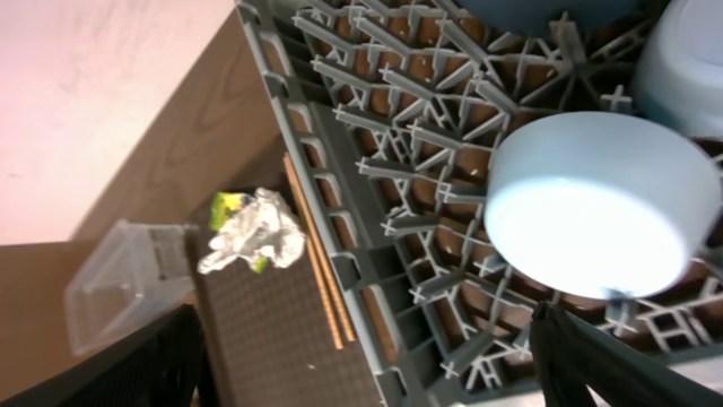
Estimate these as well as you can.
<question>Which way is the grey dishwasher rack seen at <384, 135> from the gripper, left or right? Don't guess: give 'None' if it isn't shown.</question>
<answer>Right, as far as I can tell.</answer>
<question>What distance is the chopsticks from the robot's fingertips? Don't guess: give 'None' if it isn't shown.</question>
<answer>34.2 centimeters.</answer>
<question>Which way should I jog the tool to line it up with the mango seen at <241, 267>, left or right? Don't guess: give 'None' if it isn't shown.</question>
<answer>None</answer>
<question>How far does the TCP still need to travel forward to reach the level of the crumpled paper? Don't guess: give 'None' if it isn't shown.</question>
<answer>Looks like 31.9 centimeters.</answer>
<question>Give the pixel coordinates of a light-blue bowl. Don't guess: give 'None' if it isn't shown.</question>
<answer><593, 221></answer>
